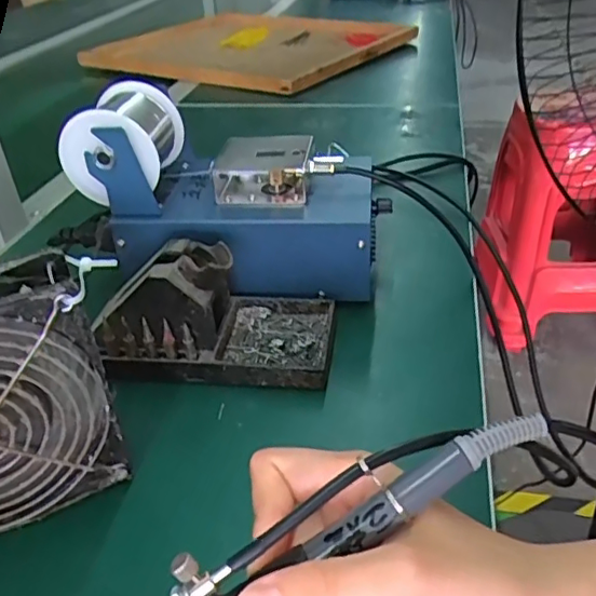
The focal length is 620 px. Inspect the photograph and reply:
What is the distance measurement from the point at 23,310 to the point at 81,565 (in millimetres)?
121

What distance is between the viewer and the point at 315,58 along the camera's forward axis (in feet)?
3.874

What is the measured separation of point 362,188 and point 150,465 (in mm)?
236

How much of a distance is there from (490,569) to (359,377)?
18.9 cm

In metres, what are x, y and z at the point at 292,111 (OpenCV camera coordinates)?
(-0.008, -0.249, 0.829)

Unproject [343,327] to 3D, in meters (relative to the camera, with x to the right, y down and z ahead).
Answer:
(0.032, 0.020, 0.427)

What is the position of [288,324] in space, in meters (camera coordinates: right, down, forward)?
(-0.006, 0.018, 0.423)

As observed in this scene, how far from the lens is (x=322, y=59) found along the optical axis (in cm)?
117.4

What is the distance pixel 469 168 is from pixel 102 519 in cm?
49.0

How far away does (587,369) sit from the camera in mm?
1594

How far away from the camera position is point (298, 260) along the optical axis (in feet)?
1.403

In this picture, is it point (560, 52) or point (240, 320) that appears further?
point (560, 52)

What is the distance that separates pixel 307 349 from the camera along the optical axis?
39.9cm

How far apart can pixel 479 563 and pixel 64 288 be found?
0.191 m

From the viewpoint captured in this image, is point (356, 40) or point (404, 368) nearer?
point (404, 368)

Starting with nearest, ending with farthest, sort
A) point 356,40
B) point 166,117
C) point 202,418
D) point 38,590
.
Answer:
point 38,590, point 202,418, point 166,117, point 356,40

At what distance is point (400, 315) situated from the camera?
1.423 feet

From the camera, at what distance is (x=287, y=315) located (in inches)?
16.89

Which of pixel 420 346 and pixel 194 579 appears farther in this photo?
pixel 420 346

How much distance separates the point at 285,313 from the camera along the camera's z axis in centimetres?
43.1

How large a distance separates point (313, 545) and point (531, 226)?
1.271 meters

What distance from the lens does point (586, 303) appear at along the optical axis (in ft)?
4.843

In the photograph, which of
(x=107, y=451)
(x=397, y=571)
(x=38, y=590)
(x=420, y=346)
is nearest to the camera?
(x=397, y=571)
